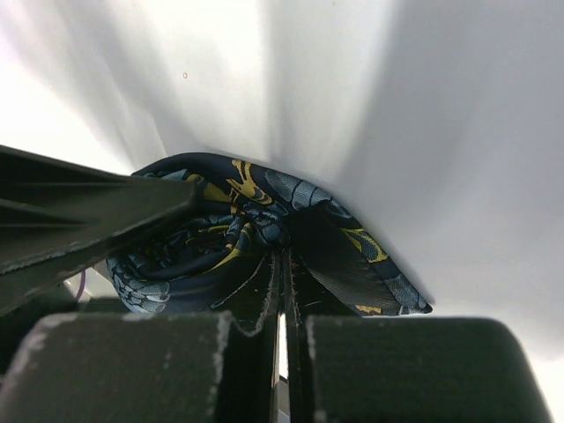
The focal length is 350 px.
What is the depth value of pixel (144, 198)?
about 13.3 centimetres
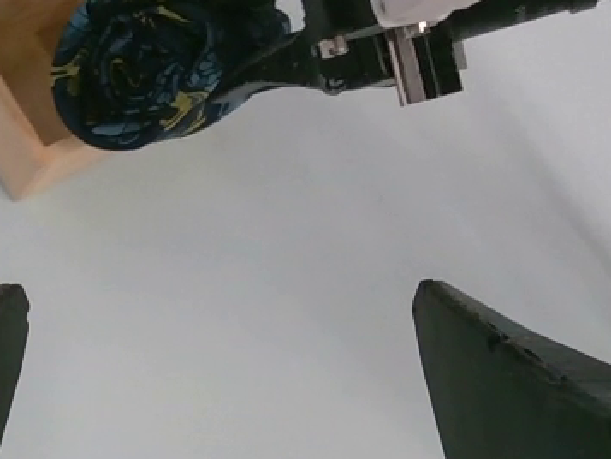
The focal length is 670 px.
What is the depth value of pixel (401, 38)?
about 15.7 centimetres
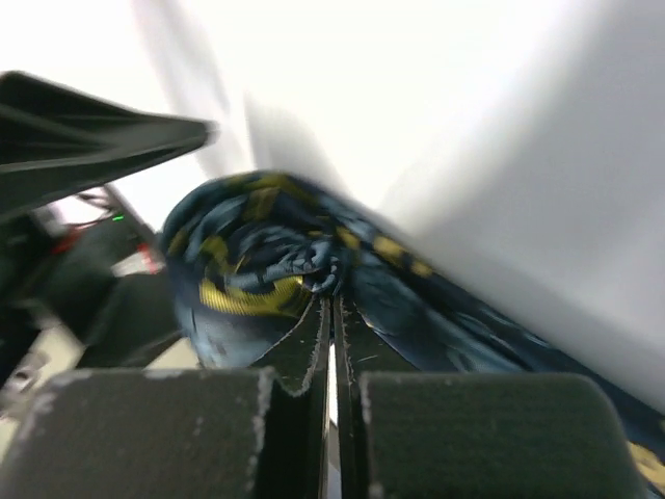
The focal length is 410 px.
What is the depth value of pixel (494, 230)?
about 10.3 centimetres
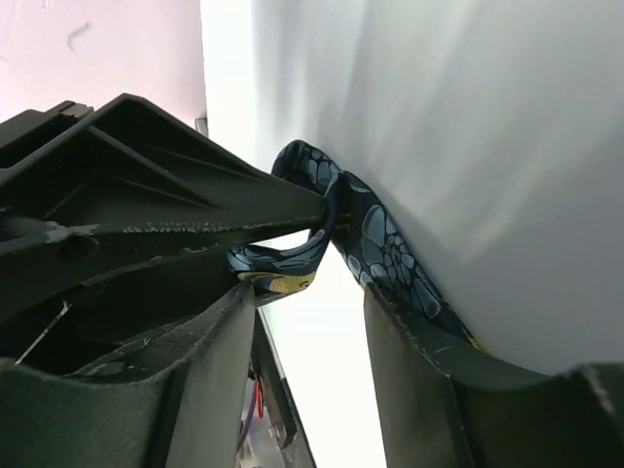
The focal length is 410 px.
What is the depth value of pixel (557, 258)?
about 8.5 centimetres
